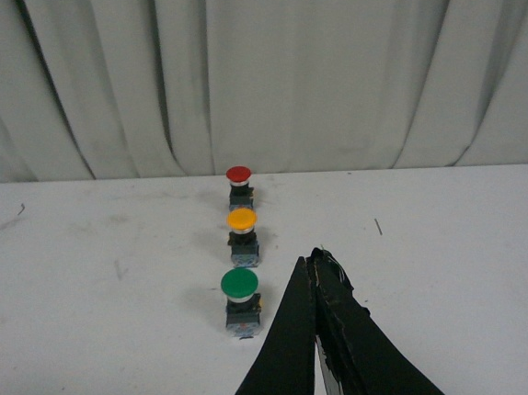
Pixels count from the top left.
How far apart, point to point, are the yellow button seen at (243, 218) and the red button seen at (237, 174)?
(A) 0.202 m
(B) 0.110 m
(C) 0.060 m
(B)
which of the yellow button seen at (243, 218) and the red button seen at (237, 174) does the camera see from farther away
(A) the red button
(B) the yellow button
(A)
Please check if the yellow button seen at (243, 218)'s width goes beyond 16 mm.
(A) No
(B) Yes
(B)
